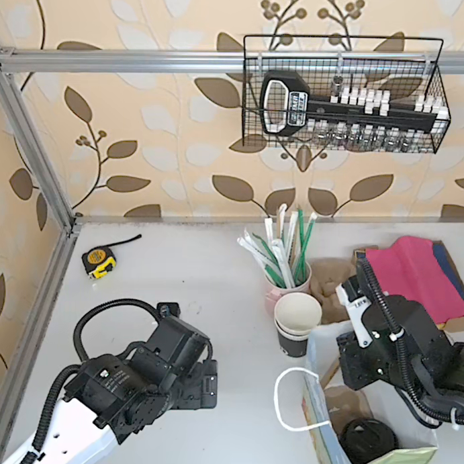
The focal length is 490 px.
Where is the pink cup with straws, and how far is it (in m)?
(285, 269), 0.891 m
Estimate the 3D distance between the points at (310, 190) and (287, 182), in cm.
6.2
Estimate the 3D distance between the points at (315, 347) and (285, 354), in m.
0.28
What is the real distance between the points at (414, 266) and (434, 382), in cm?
52.7
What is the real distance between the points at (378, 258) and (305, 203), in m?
0.25
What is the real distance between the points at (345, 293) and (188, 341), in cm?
22.0
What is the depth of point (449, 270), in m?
1.07
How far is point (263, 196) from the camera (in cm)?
121.4
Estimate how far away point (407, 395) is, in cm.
54.7
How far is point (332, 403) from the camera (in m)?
0.91
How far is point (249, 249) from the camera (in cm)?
92.5
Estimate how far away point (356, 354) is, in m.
0.65
